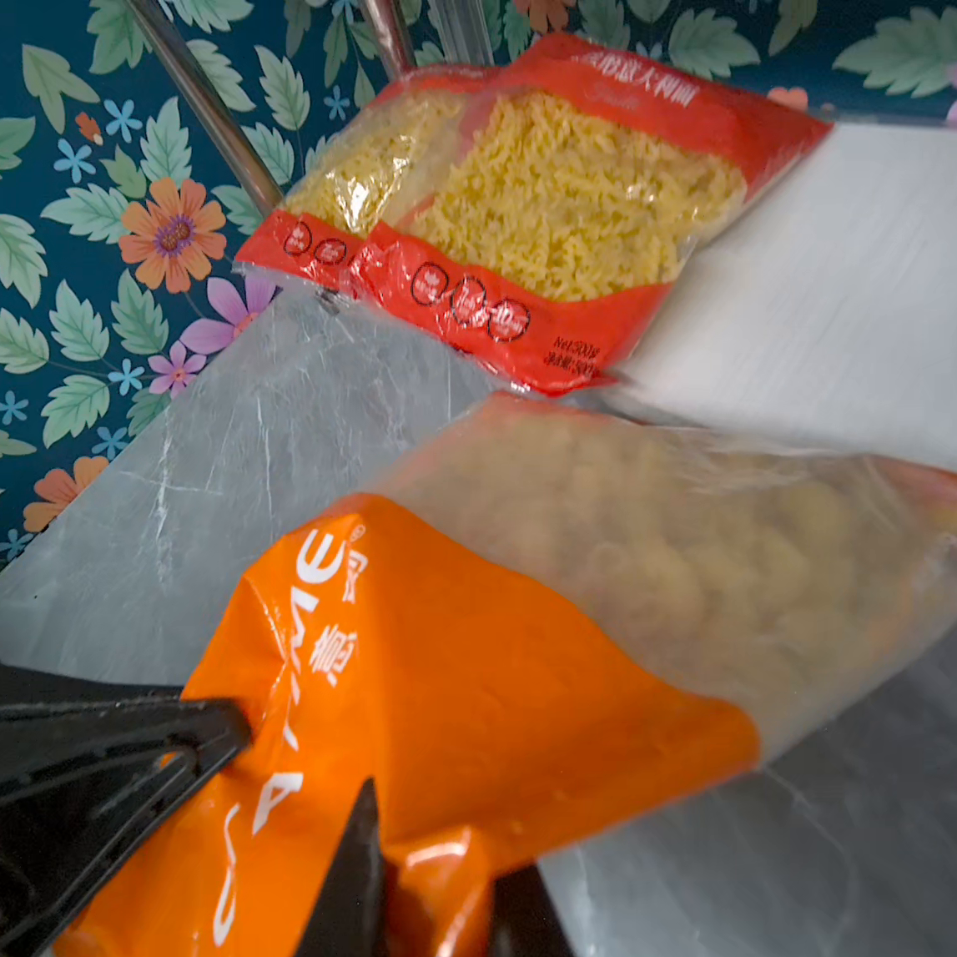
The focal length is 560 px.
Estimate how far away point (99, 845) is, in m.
0.147
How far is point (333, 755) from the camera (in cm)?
11.0
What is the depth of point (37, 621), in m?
0.451
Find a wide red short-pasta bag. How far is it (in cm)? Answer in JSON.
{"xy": [603, 158], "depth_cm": 29.4}
